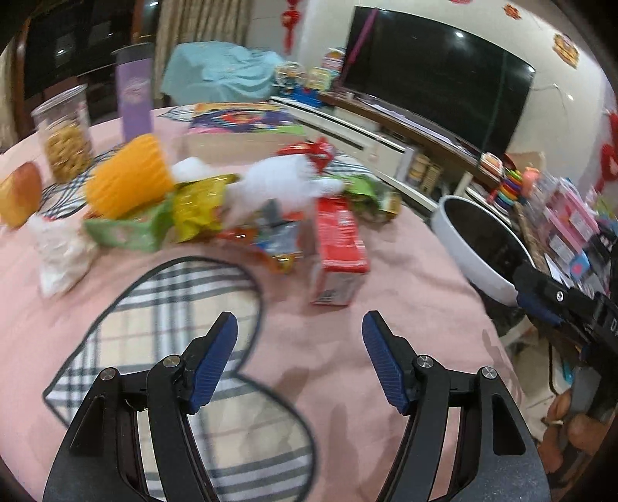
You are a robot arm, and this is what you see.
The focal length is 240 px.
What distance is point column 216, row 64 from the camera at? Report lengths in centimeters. Looks like 137.4 centimeters.
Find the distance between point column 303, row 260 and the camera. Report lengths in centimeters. Point column 303, row 260 sits about 20.3 centimeters away.
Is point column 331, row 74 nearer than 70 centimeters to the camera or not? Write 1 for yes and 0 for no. 0
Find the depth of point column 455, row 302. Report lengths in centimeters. 19.4 centimeters from the camera.
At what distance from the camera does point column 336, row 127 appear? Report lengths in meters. Roughly 1.344 meters.
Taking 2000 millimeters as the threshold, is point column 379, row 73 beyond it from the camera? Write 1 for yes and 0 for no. 0
